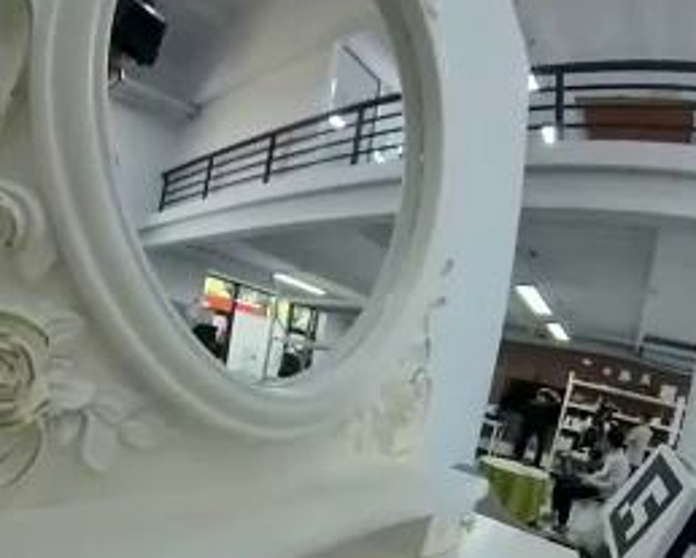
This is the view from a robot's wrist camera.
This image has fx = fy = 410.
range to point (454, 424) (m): 0.801
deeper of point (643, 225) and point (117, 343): point (643, 225)
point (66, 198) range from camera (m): 0.219
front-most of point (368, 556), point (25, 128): point (25, 128)
